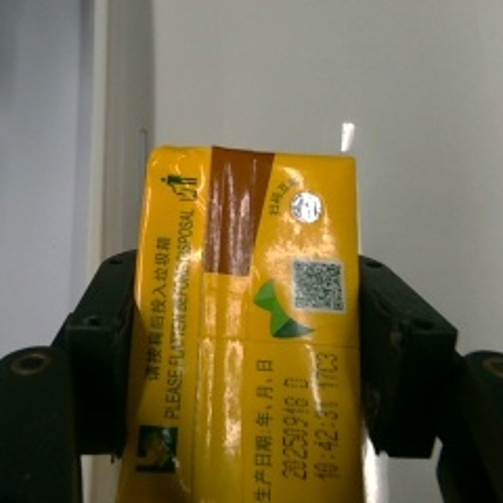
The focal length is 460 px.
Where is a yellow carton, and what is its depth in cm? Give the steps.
Location: (246, 418)
Edge pixels: (137, 324), (357, 324)
Apparent size = 357 - 137 = 220 px
True size ~ 4.0 cm
Distance = focal length * true size / apparent size = 460 * 4.0 / 220 = 8.4 cm
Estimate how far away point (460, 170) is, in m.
0.202
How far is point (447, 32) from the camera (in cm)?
22.0
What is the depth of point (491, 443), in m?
0.057
